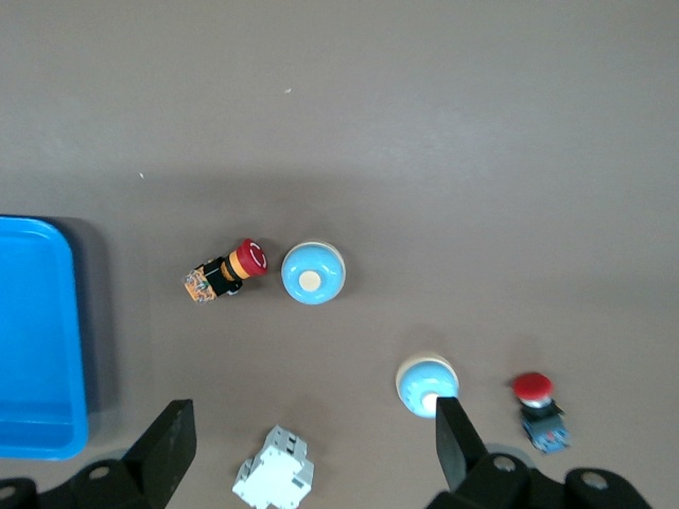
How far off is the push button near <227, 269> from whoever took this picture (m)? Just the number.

0.395

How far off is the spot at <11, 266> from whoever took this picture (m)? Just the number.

0.426

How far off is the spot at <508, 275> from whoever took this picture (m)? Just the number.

0.415

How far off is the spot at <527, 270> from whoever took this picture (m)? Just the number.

0.414

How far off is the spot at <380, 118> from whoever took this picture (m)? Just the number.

0.387

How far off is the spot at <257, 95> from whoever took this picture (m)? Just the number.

0.386

